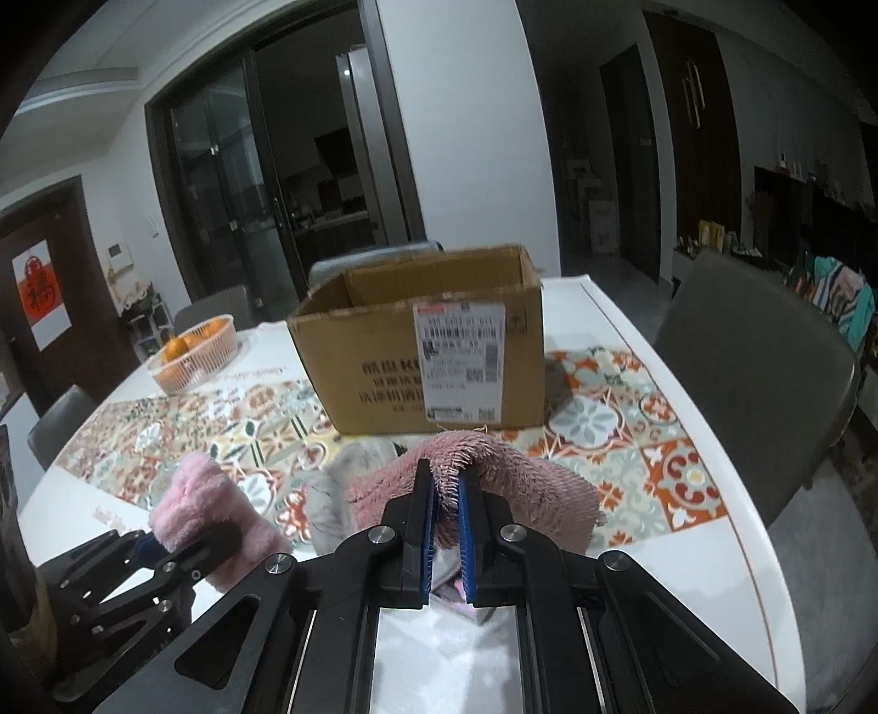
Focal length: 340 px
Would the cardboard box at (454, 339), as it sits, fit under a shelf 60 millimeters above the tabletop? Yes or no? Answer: No.
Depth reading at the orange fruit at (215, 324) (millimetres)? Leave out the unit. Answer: 677
